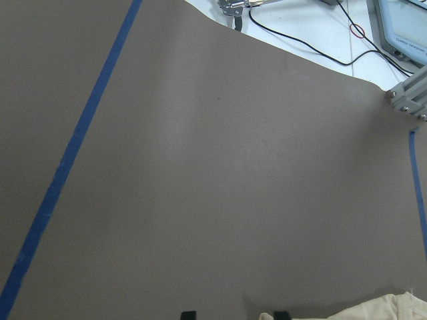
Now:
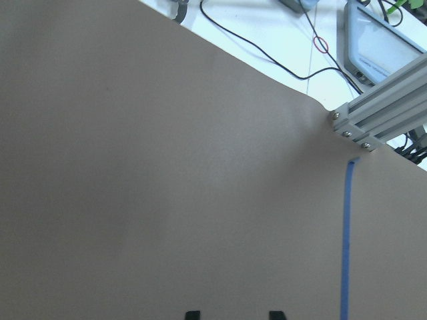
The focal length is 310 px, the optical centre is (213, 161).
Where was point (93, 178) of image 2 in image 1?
[228, 166]
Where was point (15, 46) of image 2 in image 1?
[154, 76]
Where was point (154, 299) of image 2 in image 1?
[289, 249]
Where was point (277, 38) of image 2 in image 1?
[318, 31]
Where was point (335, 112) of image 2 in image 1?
[391, 91]
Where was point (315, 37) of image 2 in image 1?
[351, 25]
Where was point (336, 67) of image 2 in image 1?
[375, 49]
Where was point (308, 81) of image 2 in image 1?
[352, 65]
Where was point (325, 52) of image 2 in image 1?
[363, 37]
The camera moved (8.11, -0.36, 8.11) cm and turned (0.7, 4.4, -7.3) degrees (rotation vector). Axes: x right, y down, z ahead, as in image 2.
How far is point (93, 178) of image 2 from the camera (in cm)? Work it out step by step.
Same point in image 1: (228, 166)
Lens distortion: small
With the camera's turn undone = (228, 166) rotated by (-0.7, -4.4, 7.3) degrees = (203, 170)
Shift in x = 203 - 93 = 110 px
Pixels from centre = 203 - 213 = -10 px
Depth = (focal length * move right - pixels from centre * move ahead) / shift = (310 * 8.11 - (-10) * 8.11) / 110 = (2514.1 - (-81.1)) / 110 = 2595.2 / 110 = 23.6 cm
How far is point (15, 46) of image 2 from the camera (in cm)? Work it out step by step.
Same point in image 1: (154, 76)
Lens distortion: small
With the camera's turn undone = (154, 76) rotated by (-0.7, -4.4, 7.3) degrees = (141, 70)
Shift in x = 141 - 15 = 126 px
Pixels from centre = 141 - 213 = -72 px
Depth = (focal length * move right - pixels from centre * move ahead) / shift = (310 * 8.11 - (-72) * 8.11) / 126 = (2514.1 - (-583.92)) / 126 = 3098.02 / 126 = 24.6 cm
